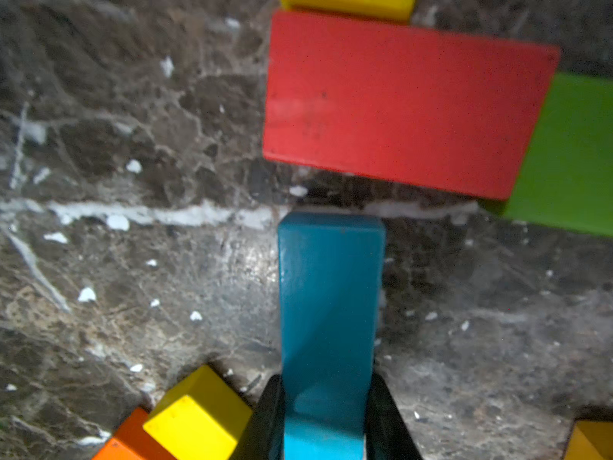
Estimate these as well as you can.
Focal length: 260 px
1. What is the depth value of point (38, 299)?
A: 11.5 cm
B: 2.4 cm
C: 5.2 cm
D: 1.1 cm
A
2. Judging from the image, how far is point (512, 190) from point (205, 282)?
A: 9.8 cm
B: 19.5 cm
A
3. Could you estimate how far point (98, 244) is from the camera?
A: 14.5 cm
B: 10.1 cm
B
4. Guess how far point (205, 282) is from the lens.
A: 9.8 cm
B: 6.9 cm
A
